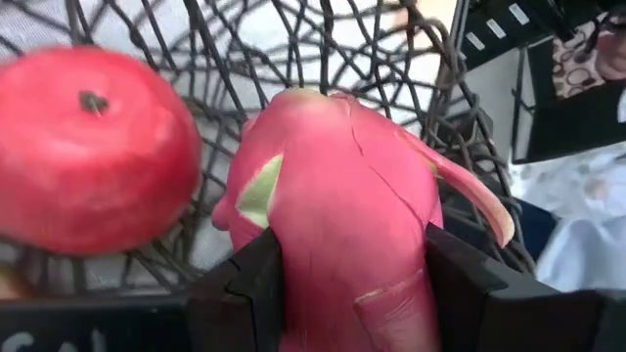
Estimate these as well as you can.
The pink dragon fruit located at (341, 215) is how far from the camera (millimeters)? About 86 mm.
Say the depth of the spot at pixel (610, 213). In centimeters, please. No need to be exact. About 154 cm.
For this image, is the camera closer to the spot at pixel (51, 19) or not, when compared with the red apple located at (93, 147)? No.
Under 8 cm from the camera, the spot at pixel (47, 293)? No.
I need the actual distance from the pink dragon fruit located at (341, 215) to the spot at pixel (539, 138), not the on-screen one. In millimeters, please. About 2428 mm.
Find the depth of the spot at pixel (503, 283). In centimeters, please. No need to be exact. About 6 cm.
